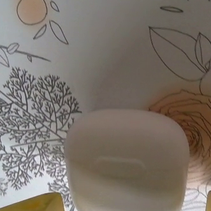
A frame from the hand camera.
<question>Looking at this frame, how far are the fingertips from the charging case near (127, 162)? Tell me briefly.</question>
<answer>About 18 mm.</answer>
